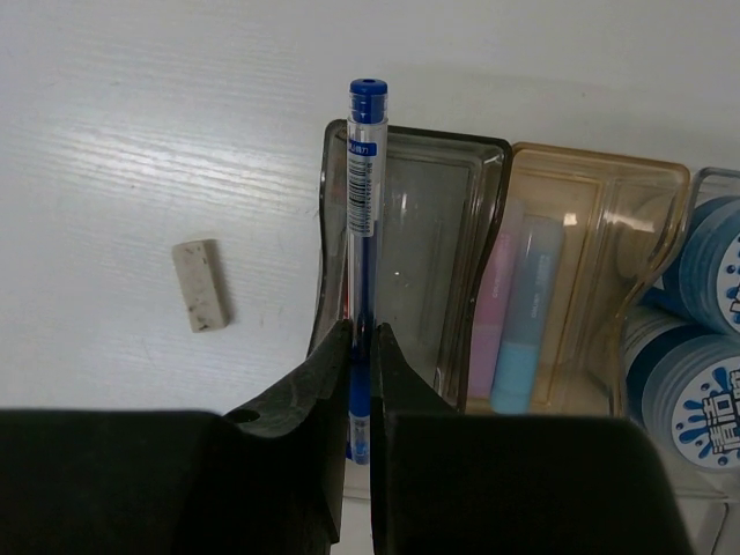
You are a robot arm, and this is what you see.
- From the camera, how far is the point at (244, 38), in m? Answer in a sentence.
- Looking through the camera, the point at (244, 38) is about 0.245 metres away.
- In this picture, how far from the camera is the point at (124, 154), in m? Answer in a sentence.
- Along the camera's viewing axis, the point at (124, 154) is 0.260 metres out.
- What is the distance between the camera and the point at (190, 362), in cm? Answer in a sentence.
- The camera sees the point at (190, 362) at a depth of 28.7 centimetres.
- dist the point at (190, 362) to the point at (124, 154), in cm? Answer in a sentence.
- A straight line from the point at (190, 362) to the point at (124, 154) would be 13.1 centimetres long.
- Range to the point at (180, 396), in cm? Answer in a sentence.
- Looking through the camera, the point at (180, 396) is about 29.2 centimetres away.
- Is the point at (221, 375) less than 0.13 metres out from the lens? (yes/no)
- no
